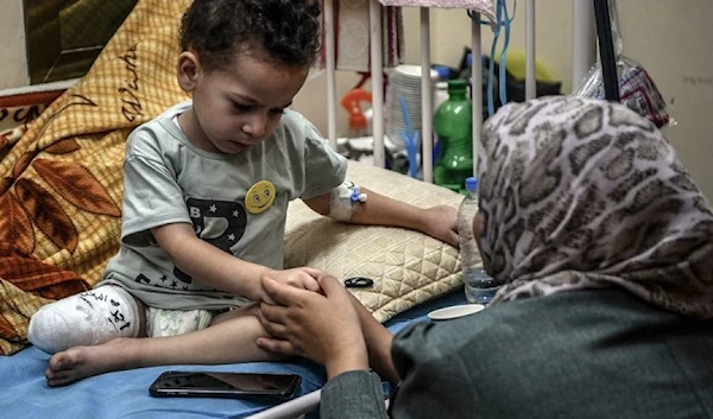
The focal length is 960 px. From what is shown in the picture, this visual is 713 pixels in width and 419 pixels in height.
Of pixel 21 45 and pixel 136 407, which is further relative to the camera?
pixel 21 45

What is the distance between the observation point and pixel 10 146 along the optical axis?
186 centimetres

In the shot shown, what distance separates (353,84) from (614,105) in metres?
1.98

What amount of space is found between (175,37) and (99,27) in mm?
210

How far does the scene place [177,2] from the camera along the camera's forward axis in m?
1.98

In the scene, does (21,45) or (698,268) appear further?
(21,45)

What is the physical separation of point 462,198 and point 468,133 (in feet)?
1.51

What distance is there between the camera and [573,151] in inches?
33.8

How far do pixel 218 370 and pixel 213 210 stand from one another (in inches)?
9.8

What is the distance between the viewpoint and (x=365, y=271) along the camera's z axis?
161 centimetres

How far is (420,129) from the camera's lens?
2410mm

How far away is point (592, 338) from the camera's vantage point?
2.78 feet

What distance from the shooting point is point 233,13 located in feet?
4.42

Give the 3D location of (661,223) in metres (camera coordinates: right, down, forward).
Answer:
(0.27, 0.01, 0.86)

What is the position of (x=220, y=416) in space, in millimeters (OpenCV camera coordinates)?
(-171, 260, 1209)

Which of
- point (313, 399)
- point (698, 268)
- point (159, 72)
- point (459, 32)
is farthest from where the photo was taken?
point (459, 32)

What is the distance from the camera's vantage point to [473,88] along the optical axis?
186 cm

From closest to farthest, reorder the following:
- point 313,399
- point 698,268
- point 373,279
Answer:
point 698,268 < point 313,399 < point 373,279

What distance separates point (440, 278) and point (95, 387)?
24.3 inches

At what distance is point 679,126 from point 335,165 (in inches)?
31.9

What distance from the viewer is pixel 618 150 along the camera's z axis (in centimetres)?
85

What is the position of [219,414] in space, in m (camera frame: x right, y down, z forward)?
(-0.17, 0.26, 1.21)

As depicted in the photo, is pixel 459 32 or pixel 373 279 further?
pixel 459 32
